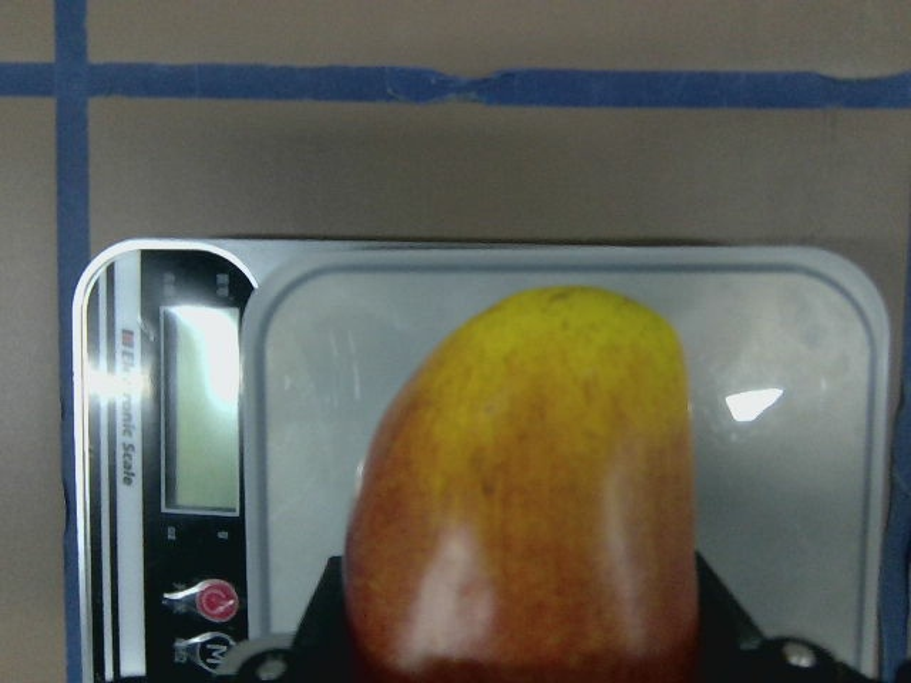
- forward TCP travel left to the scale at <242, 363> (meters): 0.028
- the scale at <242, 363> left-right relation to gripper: left
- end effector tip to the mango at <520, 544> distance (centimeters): 3.9
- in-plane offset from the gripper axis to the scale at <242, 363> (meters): left: 0.073; up: 0.049
